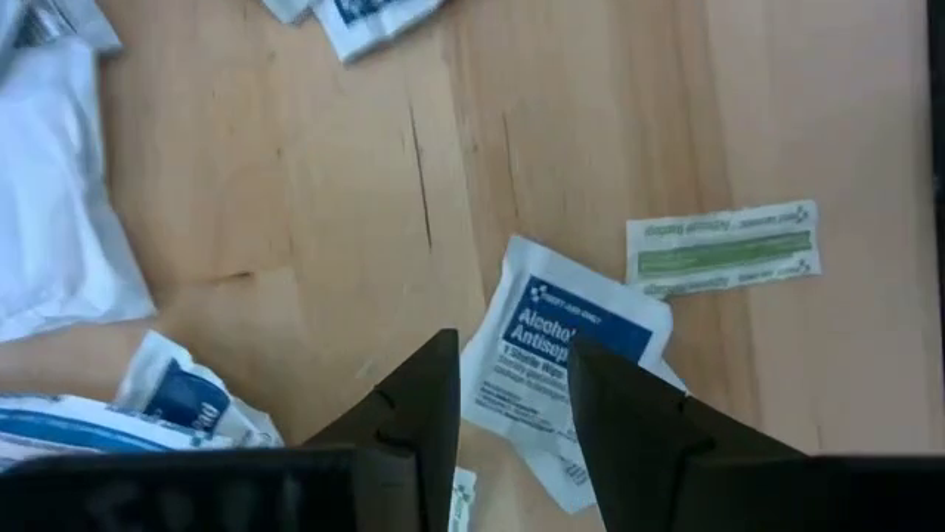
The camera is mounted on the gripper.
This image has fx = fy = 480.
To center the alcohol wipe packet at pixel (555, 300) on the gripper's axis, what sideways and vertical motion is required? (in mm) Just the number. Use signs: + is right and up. (12, 3)
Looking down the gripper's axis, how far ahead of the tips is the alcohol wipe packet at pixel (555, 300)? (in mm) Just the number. 25
